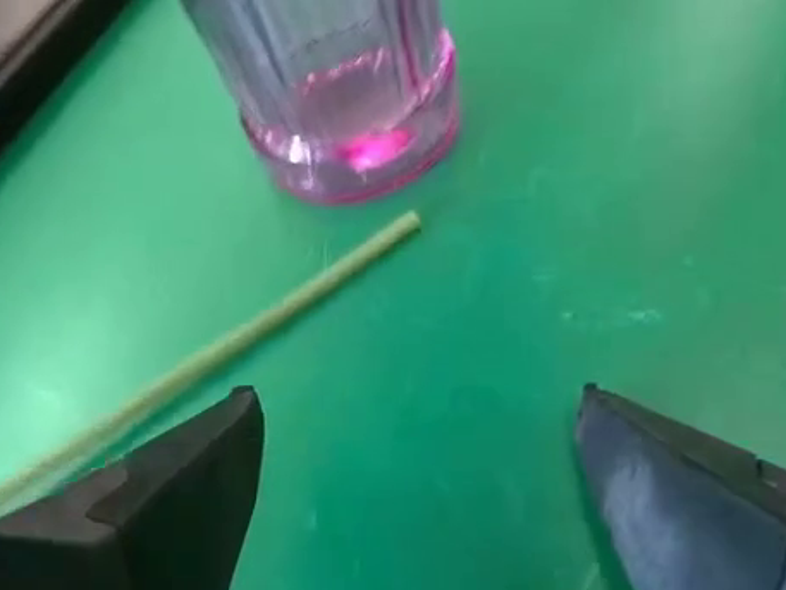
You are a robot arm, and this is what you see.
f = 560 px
**How far ahead along the tool axis is the thin green stem at (203, 360) from the TCP?**
0.03 metres

**is the thin green stem at (203, 360) more right than the gripper fingers**
No

